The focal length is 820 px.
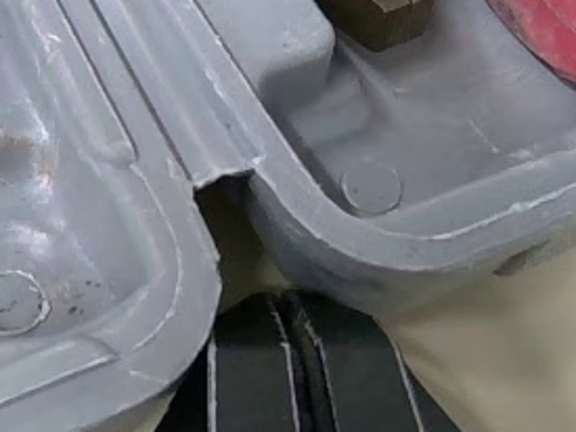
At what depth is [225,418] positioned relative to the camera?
73mm

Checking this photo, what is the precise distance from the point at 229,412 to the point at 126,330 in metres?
0.012

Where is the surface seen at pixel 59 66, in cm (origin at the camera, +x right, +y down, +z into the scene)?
(-2.5, -1.6, 8.7)

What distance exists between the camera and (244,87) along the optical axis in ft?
0.295

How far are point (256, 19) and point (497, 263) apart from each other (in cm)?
4.0

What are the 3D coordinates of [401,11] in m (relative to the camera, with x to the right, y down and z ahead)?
(0.014, -0.026, 0.107)

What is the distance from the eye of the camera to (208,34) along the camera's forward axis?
9.3 centimetres

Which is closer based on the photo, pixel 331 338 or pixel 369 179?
pixel 331 338

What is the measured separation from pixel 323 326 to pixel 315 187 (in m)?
0.015

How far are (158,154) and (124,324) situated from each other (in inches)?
0.79

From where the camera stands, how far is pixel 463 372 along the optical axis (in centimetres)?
10.6

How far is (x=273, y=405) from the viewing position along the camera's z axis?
0.075 metres

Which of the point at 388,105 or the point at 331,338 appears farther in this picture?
the point at 388,105

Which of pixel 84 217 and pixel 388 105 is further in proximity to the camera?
pixel 388 105

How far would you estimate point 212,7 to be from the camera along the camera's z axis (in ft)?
0.328

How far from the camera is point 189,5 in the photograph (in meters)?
0.095

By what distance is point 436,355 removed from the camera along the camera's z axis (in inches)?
4.19

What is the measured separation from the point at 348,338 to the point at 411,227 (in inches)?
0.52

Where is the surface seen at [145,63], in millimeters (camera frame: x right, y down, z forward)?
(-16, -17, 91)

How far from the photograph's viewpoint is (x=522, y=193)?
0.086 meters

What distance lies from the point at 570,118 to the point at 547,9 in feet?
0.049
